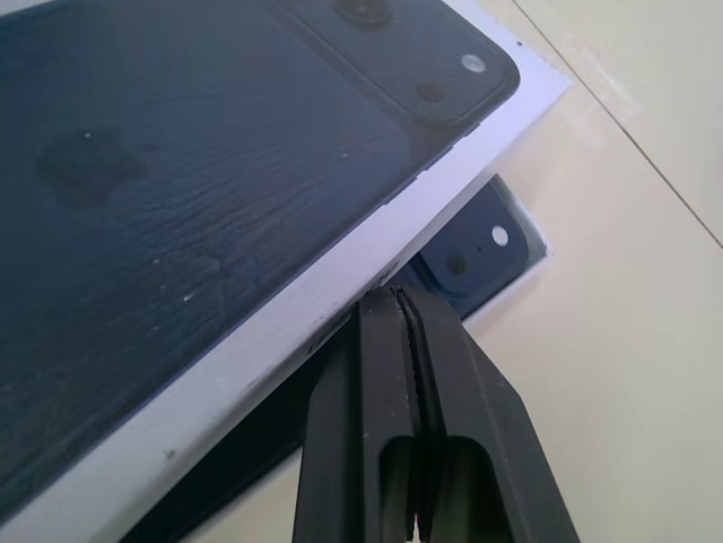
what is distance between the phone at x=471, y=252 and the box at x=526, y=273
24 millimeters.

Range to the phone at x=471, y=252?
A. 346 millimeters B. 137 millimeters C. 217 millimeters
B

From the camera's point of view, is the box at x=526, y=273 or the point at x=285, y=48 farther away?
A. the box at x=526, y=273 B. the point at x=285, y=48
A

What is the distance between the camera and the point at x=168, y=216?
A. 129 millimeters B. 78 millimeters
B

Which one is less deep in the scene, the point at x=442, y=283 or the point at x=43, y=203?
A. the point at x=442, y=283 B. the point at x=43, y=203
B

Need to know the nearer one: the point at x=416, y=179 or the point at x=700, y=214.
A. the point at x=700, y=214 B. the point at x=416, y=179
B

